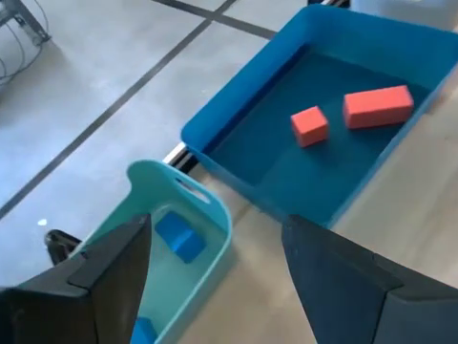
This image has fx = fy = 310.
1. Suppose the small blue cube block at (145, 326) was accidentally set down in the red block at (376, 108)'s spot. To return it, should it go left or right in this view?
left
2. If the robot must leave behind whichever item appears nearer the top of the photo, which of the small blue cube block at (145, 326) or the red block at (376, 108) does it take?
the small blue cube block
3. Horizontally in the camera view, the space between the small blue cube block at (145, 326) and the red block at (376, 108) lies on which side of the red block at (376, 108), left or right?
left
